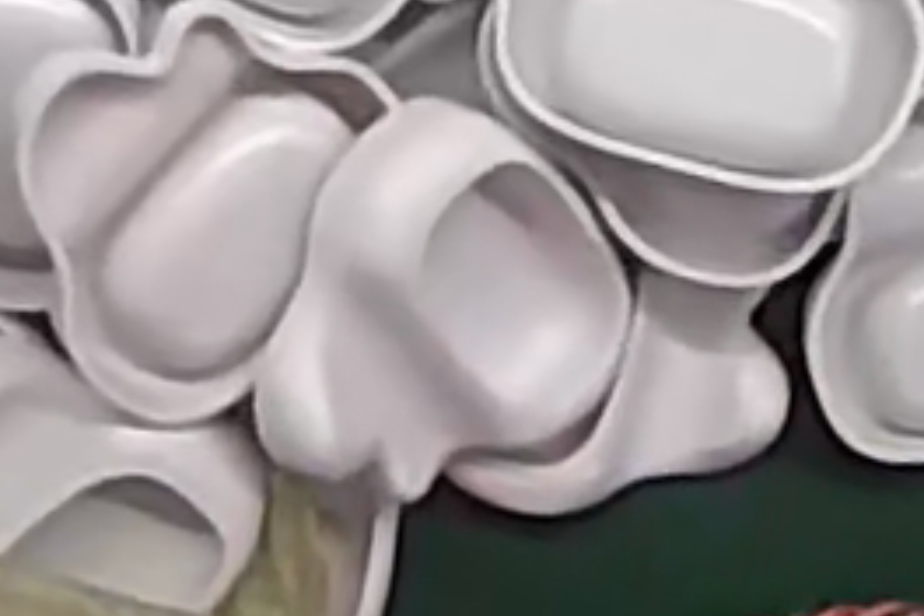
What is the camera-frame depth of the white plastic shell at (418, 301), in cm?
33.3
